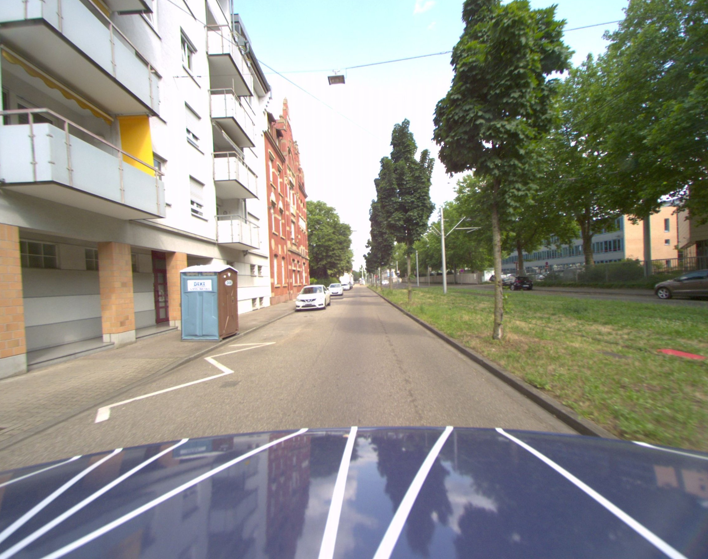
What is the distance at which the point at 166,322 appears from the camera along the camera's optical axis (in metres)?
11.5

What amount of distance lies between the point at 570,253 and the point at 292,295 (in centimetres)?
5679

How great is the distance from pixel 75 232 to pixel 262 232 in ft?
41.8

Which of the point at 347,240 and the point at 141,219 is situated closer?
the point at 141,219

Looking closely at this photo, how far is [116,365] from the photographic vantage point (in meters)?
6.36

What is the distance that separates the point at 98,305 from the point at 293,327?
19.9ft

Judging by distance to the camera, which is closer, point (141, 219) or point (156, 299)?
point (141, 219)

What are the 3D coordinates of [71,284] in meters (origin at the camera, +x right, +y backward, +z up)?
(-7.61, -7.63, -0.13)

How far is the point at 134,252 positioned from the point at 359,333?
7.31 meters

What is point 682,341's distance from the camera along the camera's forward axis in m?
5.83

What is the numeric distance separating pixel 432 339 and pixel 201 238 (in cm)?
987

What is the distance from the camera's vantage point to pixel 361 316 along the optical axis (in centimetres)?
1317

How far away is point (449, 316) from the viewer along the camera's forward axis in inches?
434

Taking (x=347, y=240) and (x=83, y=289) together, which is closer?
(x=83, y=289)

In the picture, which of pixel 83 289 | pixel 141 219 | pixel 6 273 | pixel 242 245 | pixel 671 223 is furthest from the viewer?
pixel 671 223

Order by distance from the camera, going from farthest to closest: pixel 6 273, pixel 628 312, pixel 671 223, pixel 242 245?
pixel 671 223, pixel 242 245, pixel 628 312, pixel 6 273

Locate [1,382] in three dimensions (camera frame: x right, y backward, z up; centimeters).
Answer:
(-628, -500, -183)

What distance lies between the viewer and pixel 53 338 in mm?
7096

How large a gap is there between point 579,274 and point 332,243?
34.4 meters

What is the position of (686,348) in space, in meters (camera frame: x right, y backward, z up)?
(6.42, -5.38, -1.32)

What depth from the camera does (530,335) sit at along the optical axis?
7.01 m

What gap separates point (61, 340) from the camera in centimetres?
727

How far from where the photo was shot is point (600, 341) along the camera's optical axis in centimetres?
634
